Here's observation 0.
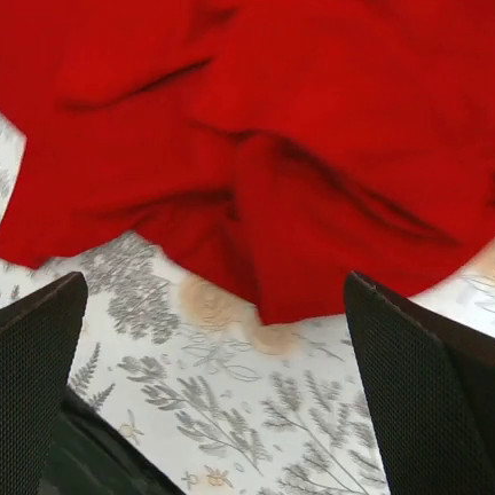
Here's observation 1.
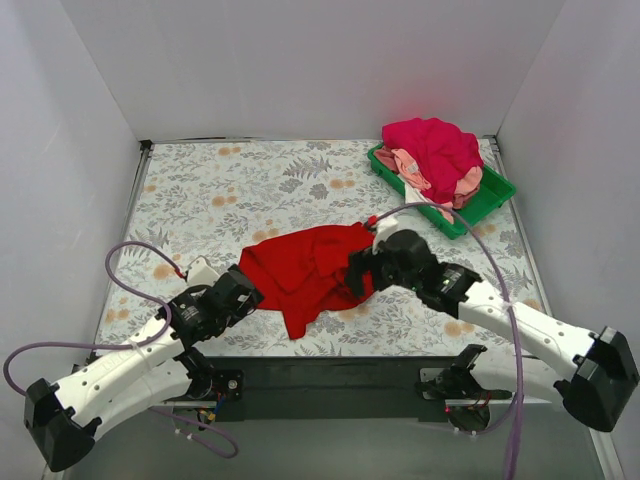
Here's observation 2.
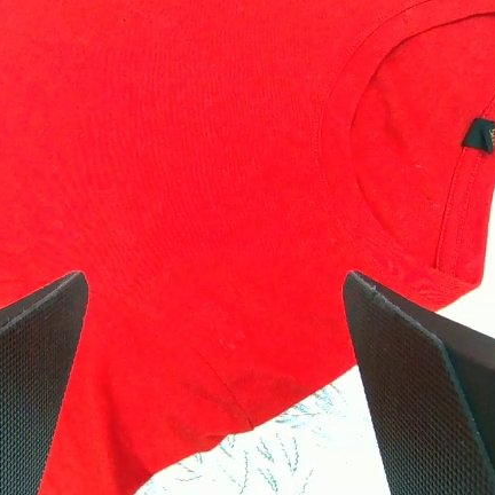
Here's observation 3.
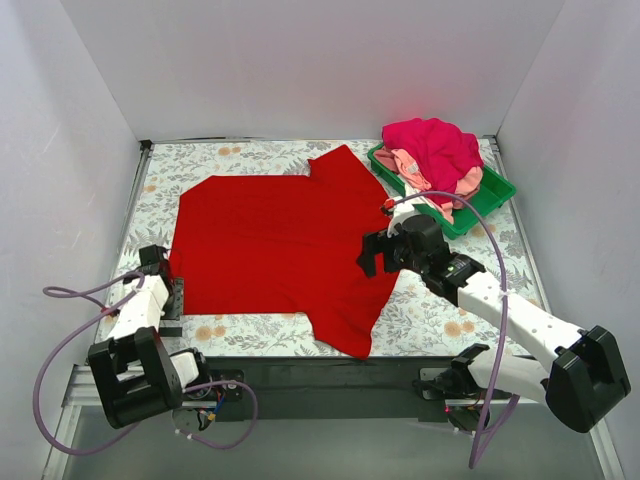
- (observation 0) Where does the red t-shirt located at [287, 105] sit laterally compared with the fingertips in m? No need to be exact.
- Just about 0.03 m right.
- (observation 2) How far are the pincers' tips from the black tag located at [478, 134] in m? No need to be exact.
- Estimated at 0.18 m.
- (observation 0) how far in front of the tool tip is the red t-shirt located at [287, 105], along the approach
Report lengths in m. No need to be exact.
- 0.11 m more.
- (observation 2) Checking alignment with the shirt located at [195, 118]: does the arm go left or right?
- Going by the photo, left.
